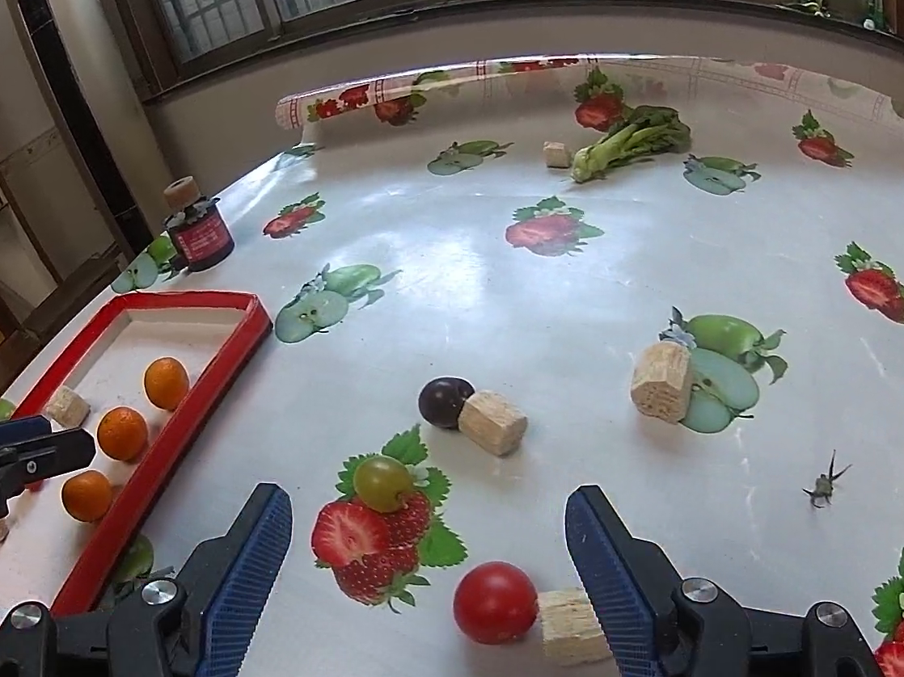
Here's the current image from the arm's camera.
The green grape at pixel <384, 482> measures 2.7 centimeters across.
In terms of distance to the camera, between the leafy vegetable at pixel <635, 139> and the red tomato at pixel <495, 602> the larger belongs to the leafy vegetable.
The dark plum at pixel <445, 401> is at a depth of 23.9 centimeters.
